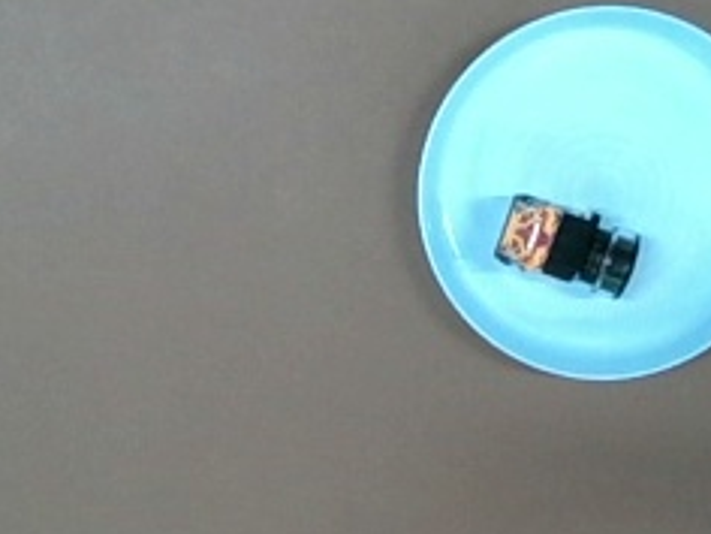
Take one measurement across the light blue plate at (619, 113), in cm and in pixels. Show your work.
True size ≈ 18.6 cm
Edges: (607, 7), (607, 378)
Apparent size = 378 - 7 = 371 px
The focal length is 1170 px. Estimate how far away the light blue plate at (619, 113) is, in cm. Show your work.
Distance from the camera = focal length * true size / apparent size = 1170 * 18.6 / 371 = 58.7 cm
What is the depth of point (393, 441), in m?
0.617
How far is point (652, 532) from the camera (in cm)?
61.8
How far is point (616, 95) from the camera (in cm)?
59.0
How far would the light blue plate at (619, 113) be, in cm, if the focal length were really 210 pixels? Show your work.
Distance from the camera = focal length * true size / apparent size = 210 * 18.6 / 371 = 10.5 cm
